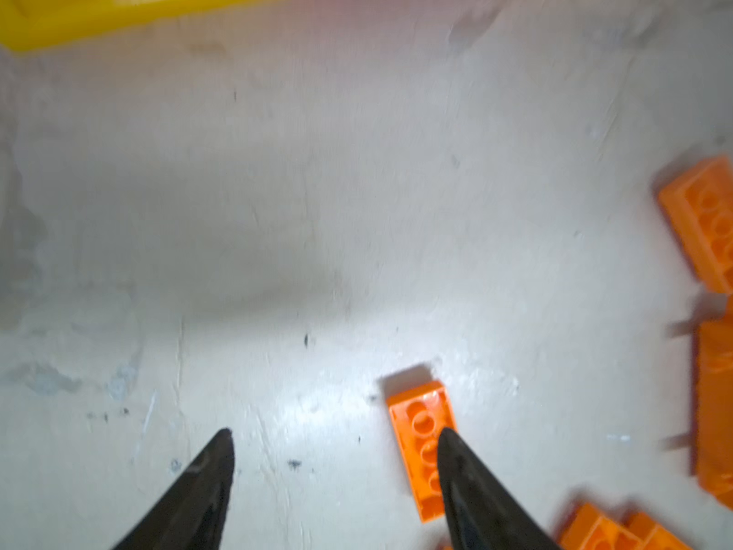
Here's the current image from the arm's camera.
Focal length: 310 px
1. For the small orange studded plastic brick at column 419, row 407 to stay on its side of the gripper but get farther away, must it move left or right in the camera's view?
Right
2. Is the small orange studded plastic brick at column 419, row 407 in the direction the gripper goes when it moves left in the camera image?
No
